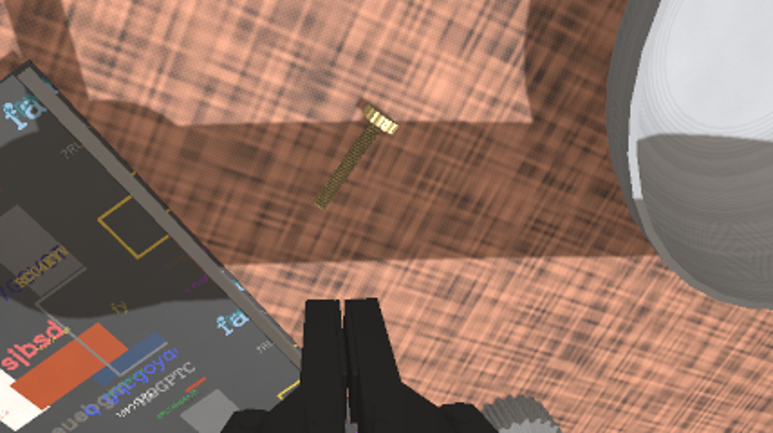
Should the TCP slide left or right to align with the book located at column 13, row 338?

left

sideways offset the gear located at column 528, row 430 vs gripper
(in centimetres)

right by 10.0 cm

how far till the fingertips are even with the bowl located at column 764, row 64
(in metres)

around 0.116 m

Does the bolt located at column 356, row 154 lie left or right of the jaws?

right

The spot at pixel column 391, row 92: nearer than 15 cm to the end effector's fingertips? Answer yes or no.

yes

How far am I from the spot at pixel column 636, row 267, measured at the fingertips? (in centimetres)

around 19.5 cm

